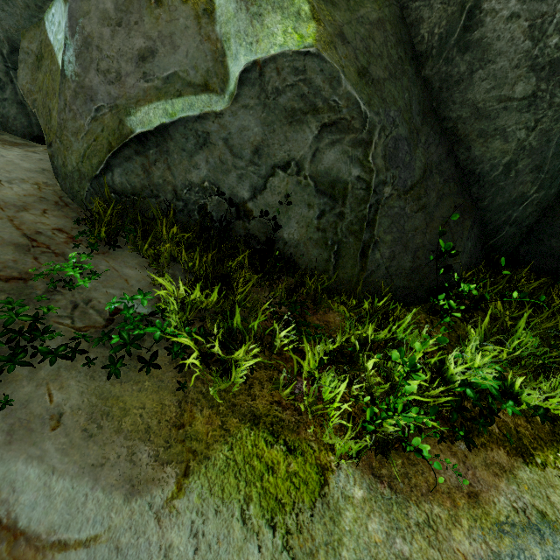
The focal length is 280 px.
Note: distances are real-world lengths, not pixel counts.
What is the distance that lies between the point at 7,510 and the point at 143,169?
321 cm

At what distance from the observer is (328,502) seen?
1824 millimetres

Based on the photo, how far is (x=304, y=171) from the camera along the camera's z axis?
329 cm

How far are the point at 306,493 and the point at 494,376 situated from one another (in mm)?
1994

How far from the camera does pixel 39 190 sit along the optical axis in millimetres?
3320

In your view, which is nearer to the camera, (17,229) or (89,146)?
(17,229)

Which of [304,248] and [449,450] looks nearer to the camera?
[449,450]

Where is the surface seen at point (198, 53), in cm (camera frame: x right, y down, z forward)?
(-90, -248, 307)

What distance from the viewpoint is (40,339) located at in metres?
2.00

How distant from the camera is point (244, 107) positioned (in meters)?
3.00

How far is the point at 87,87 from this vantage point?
3197 millimetres

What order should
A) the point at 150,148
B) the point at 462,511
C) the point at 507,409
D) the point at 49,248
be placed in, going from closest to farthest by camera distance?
1. the point at 462,511
2. the point at 507,409
3. the point at 49,248
4. the point at 150,148

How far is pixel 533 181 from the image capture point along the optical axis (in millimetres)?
3783

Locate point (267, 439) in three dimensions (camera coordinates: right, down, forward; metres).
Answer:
(-0.09, 1.15, 2.01)

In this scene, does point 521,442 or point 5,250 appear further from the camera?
point 5,250

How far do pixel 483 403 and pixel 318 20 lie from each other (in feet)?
12.8

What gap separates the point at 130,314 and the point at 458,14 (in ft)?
15.2

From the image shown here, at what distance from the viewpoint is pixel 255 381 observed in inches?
91.3

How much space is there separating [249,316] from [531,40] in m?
4.20

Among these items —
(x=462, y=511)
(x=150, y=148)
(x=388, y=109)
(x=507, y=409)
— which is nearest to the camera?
(x=462, y=511)

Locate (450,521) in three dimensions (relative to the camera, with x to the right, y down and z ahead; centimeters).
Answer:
(113, 160, 186)

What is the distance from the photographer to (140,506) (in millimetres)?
1620

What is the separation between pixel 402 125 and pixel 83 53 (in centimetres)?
370
